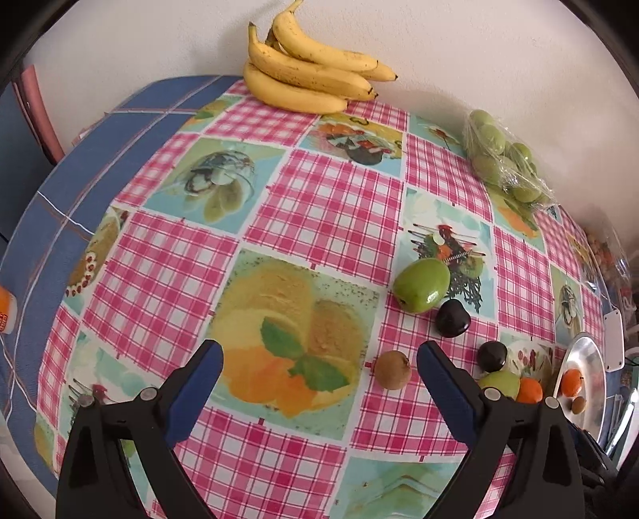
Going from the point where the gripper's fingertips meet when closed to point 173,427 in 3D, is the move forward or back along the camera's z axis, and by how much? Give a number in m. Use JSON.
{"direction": "back", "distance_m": 0.075}

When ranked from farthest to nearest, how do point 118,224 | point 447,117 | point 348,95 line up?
1. point 447,117
2. point 348,95
3. point 118,224

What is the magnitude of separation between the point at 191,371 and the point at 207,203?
168 millimetres

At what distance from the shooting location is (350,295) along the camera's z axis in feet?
0.601

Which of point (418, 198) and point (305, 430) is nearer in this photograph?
point (305, 430)

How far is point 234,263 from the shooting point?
0.597 feet

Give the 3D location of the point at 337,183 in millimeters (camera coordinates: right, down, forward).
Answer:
(19, -89, 227)

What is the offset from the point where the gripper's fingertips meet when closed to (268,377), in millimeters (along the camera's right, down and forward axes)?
(-34, 35, 22)

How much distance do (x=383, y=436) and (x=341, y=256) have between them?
5.64 inches

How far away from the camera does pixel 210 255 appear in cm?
18.2

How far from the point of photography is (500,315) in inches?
7.56

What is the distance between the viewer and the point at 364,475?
0.128 metres

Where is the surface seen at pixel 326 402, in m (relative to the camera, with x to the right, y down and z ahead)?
(0.005, 0.086, 0.150)

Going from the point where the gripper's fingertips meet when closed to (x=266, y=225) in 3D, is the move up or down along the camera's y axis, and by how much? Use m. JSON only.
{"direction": "up", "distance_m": 0.076}

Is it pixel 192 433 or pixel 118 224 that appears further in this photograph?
pixel 118 224

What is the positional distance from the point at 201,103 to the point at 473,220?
416 mm

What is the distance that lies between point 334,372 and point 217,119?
329 mm

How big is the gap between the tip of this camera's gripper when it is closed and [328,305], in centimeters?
5.0

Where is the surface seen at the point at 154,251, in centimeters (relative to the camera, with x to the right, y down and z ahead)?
(-14.2, -2.0, 17.7)

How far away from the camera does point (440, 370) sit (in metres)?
0.086

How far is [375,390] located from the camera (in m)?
0.156

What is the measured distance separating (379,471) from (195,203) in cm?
27.1

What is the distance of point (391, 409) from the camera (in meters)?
0.152

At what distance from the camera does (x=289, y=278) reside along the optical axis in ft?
0.600

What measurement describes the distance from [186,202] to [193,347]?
5.28 inches

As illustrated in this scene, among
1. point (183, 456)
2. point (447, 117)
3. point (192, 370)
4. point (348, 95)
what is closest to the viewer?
point (192, 370)

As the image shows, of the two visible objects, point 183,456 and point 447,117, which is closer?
point 183,456
